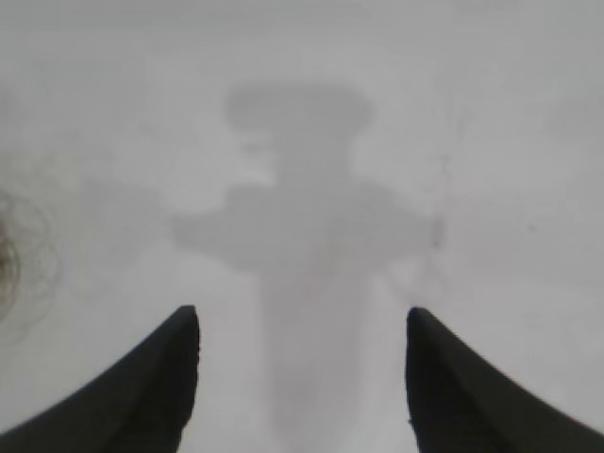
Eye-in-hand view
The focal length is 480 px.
Input: What's the camera depth reading for the surface at (x=480, y=269)? Answer in m.
Output: 0.343
Input: Depth reading at the surface at (x=385, y=56)? Answer in m.
Output: 0.324
Input: depth of the surface at (x=525, y=422)
Answer in m.
Output: 0.074
Input: What depth does the camera see the surface at (x=43, y=83) at? Answer in m.
Output: 0.319
Input: If I drew a straight line from the surface at (x=480, y=269) to the surface at (x=385, y=56), how long would it be? Answer in m.
Output: 0.162
